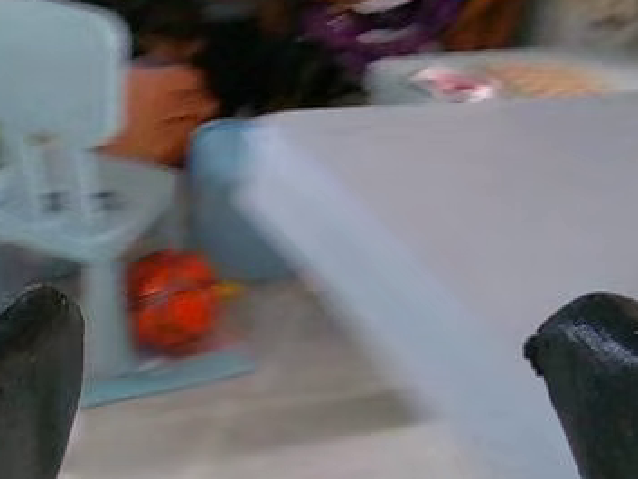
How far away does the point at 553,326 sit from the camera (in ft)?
0.337

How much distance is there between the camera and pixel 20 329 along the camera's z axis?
0.079 metres

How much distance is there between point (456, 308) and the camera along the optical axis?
0.858 ft

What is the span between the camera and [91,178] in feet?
3.438

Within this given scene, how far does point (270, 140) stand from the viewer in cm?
37.1

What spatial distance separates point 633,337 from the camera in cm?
8.7

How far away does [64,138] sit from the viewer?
3.246ft

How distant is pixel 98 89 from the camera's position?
0.931 m
